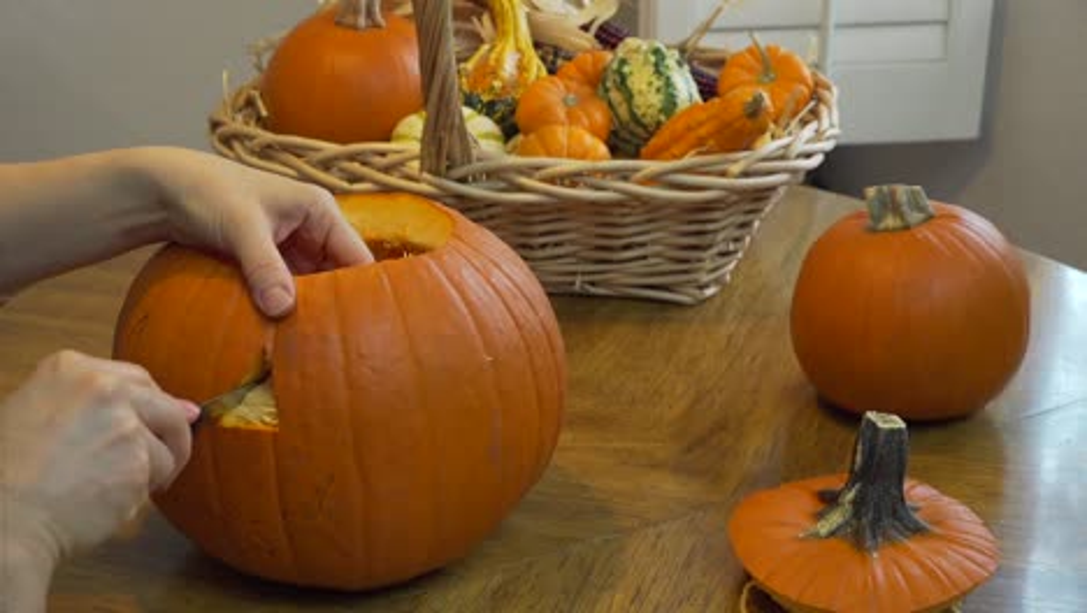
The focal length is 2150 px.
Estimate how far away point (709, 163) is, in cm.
167.4
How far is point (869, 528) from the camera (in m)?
1.283
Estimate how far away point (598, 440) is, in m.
1.502
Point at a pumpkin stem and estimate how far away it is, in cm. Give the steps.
Position in the image: (872, 491)
Opposite edges: (858, 546), (893, 416)
Apparent size = √((893 − 858)² + (546 − 416)²) = 135 px
True size ≈ 8.1 cm
Distance = focal length × true size / apparent size = 2150 × 8.1 / 135 = 129.0 cm
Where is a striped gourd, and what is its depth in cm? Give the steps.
Position in the image: (644, 91)
Opposite edges: (623, 152), (663, 45)
Apparent size = √((663 − 623)² + (152 − 45)²) = 114 px
True size ≈ 9.7 cm
Distance = focal length × true size / apparent size = 2150 × 9.7 / 114 = 182.9 cm
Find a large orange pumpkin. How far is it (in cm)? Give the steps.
Position in the image: (356, 400)
Opposite edges: (198, 433), (560, 354)
Apparent size = √((560 − 198)² + (433 − 354)²) = 371 px
True size ≈ 22.3 cm
Distance = focal length × true size / apparent size = 2150 × 22.3 / 371 = 129.2 cm
